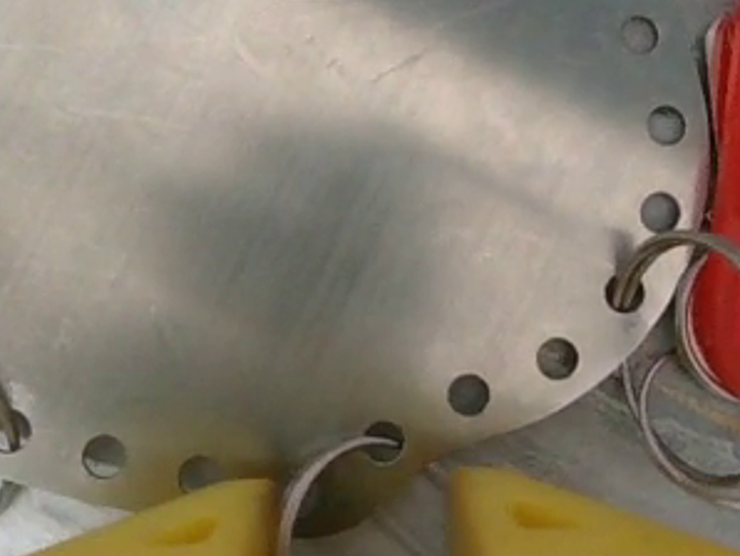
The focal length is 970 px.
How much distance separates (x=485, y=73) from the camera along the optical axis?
100 mm

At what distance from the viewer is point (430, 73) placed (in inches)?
3.91

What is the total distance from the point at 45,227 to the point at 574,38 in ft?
0.191

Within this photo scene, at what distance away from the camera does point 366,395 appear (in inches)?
3.99

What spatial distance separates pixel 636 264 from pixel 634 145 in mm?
12

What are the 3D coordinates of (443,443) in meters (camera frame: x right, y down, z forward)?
(0.007, 0.017, 0.102)

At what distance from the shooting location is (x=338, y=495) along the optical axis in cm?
10.1

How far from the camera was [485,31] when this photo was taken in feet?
0.326

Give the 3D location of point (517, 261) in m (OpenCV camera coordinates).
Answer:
(0.015, -0.002, 0.101)

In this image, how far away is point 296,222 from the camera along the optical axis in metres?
0.100

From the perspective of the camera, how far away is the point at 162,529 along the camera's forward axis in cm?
8.3

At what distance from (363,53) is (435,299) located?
2.6 cm

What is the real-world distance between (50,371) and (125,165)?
0.073 feet

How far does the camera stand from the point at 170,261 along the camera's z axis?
100 millimetres

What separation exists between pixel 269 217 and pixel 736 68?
0.050 m

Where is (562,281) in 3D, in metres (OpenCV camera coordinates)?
(0.020, 0.000, 0.102)

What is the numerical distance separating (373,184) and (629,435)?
0.037 m

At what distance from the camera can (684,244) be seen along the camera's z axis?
0.098 meters
